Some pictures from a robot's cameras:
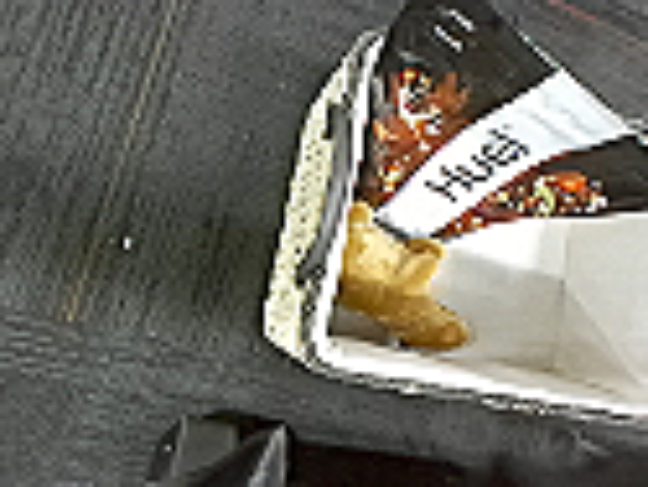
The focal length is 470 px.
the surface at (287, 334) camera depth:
0.404m.
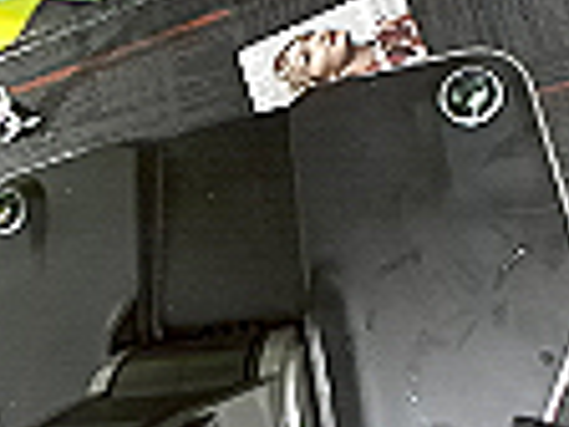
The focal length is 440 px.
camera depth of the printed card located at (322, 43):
0.701m.
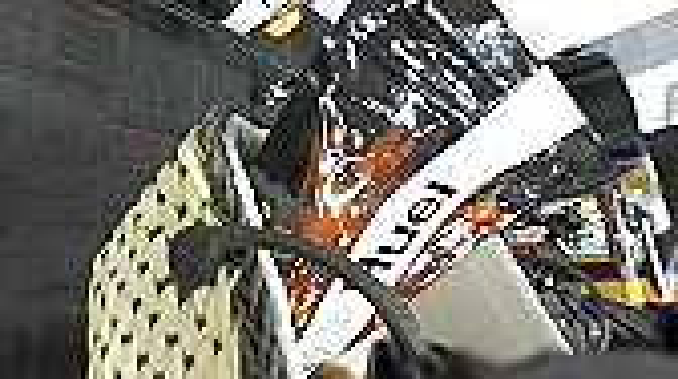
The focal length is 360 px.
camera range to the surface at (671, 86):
2.106m.
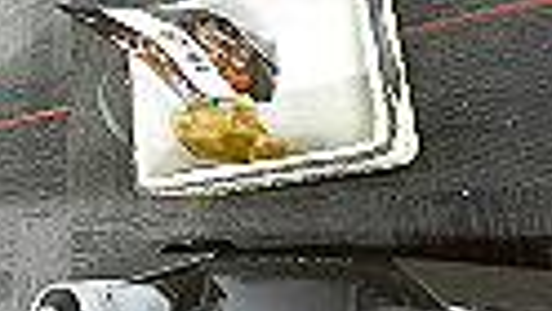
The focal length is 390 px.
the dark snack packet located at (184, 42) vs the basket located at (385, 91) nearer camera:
The basket.
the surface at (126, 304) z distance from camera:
0.435m.
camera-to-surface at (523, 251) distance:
0.489m.
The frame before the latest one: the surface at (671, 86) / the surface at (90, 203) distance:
2.916m.
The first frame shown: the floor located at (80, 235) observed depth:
0.471m.
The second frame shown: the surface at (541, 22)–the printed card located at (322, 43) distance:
0.327m.
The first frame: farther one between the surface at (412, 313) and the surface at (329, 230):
The surface at (412, 313).
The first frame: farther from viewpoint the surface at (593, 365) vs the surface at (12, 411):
The surface at (593, 365).
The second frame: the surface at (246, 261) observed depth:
0.470m.
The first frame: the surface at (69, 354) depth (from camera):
0.459m.
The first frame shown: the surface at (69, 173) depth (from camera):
0.473m.
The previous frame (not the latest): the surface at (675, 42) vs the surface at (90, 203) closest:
The surface at (90, 203).
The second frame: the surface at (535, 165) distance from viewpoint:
0.372m.
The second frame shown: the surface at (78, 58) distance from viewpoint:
0.894m.
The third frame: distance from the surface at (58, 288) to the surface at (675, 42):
2.548m.
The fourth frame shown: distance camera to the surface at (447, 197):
0.533m.
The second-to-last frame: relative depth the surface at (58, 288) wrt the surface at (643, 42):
-1.004m.
